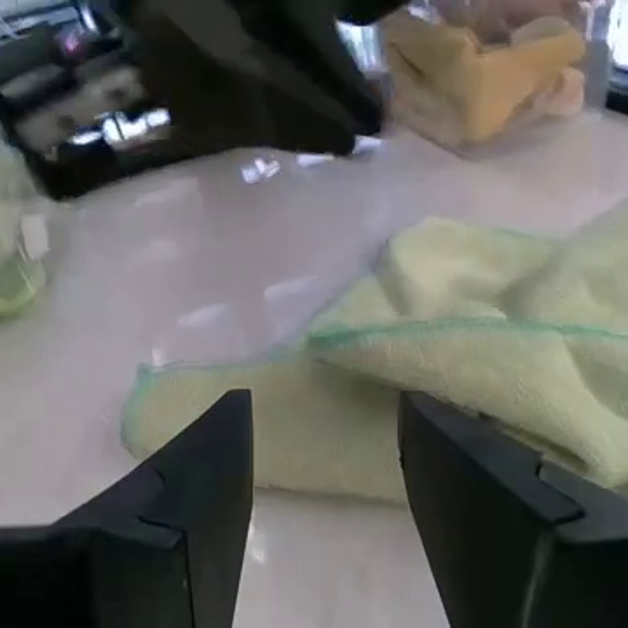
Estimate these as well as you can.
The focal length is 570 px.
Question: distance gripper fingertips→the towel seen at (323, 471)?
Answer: That's about 16.2 centimeters.

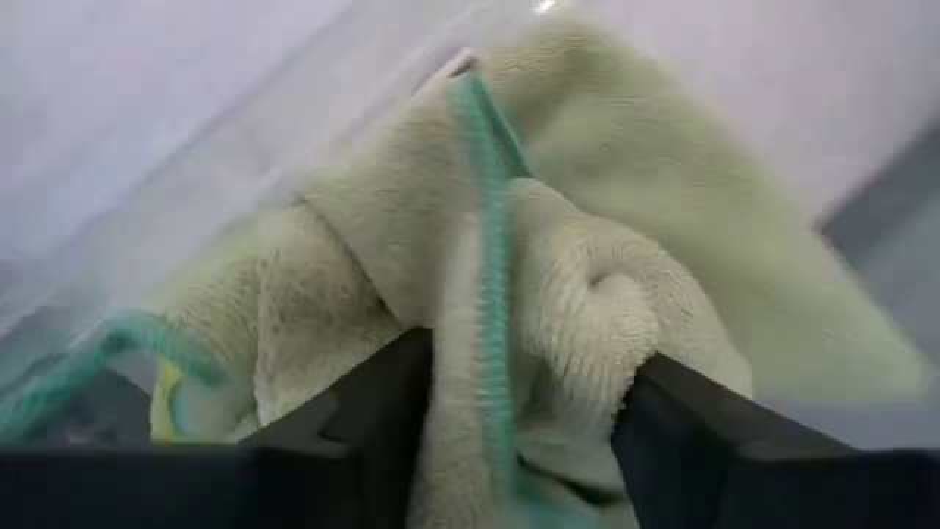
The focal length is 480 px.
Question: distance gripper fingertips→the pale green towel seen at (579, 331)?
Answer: That's about 3.2 centimeters.

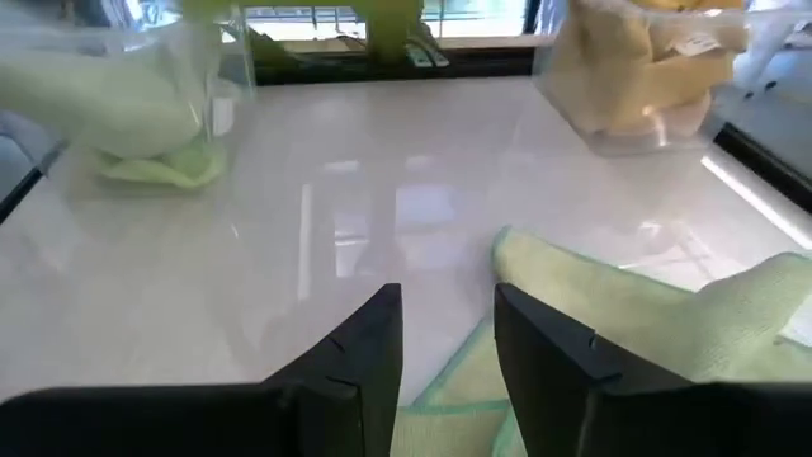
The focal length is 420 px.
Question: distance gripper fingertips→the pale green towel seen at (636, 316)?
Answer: That's about 20.9 centimeters.

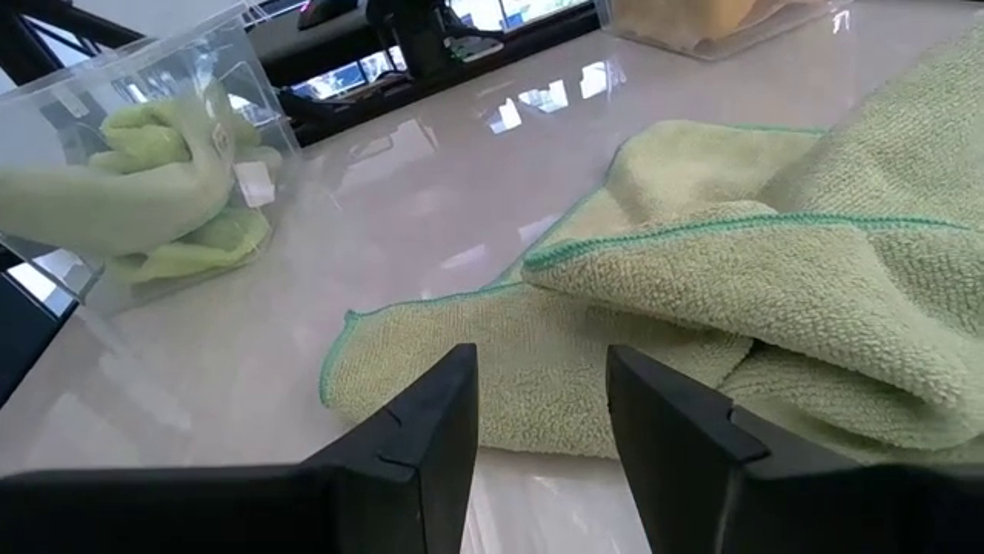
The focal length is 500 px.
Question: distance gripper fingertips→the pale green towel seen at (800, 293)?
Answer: That's about 8.3 centimeters.

